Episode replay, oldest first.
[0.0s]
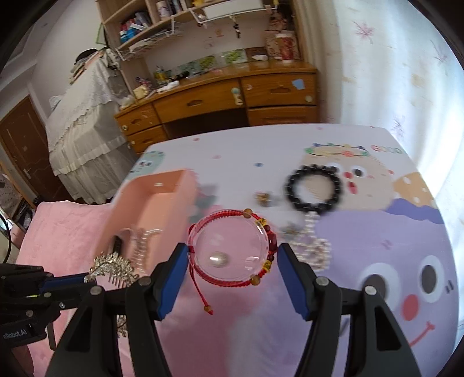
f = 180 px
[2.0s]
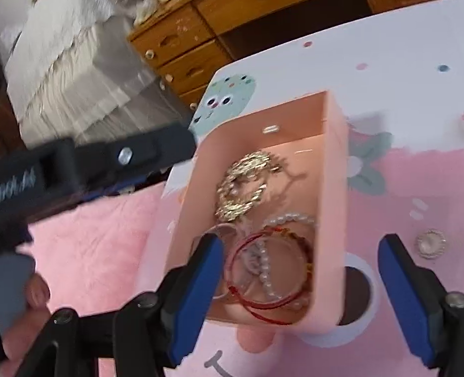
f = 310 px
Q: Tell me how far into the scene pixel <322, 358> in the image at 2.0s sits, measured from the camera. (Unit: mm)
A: 170 mm
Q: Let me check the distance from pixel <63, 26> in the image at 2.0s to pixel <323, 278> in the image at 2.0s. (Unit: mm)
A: 1470 mm
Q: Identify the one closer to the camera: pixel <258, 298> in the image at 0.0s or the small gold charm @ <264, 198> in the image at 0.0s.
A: pixel <258, 298> in the image at 0.0s
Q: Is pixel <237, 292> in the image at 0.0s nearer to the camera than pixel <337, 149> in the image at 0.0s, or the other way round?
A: pixel <237, 292> in the image at 0.0s
